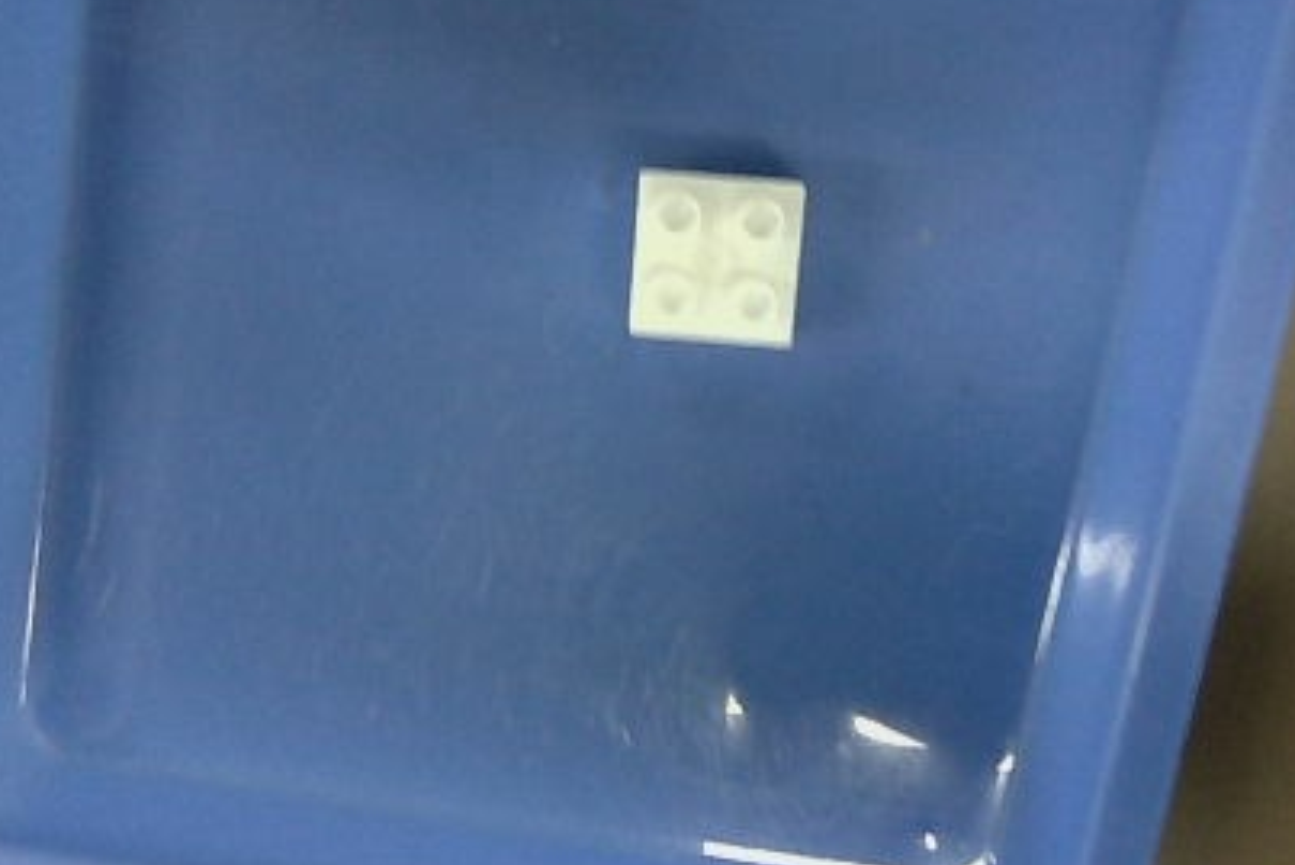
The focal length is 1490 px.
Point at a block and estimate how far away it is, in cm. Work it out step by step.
Pixel: (718, 236)
Edge pixels: (710, 343), (722, 174)
Span in pixels = sqrt((722 - 710)^2 + (343 - 174)^2) = 169 px
Actual span ≈ 3.3 cm
Depth = focal length * actual span / span in pixels = 1490 * 3.3 / 169 = 29.1 cm
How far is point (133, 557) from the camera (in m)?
0.320
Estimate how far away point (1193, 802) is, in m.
0.328
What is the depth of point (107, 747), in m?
0.327
